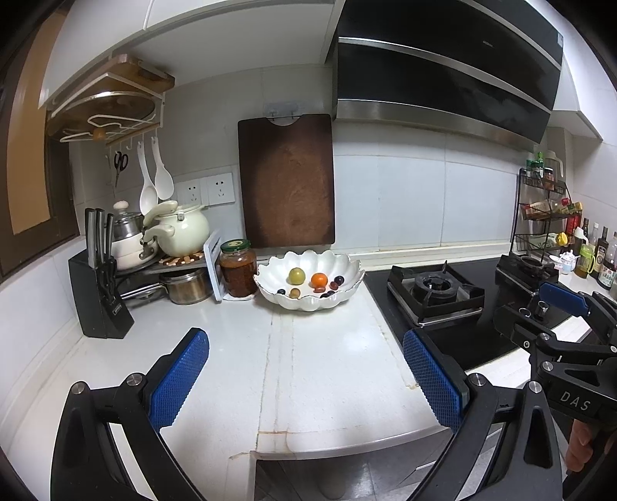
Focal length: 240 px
I need the width of the dark wooden cutting board. Answer: 26.7 cm
Say the depth of the green-yellow fruit at 297,274. Answer: 65.5 cm
What's the camera's distance to the steel pot? Answer: 58.9 cm
The cream kettle and the dark wooden cutting board: which of them is farther from the lens? Answer: the dark wooden cutting board
Depth reading at the orange fruit at 319,280? Answer: 63.0 cm
What's the camera depth reading for the white countertop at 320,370? Answer: 38.5 cm
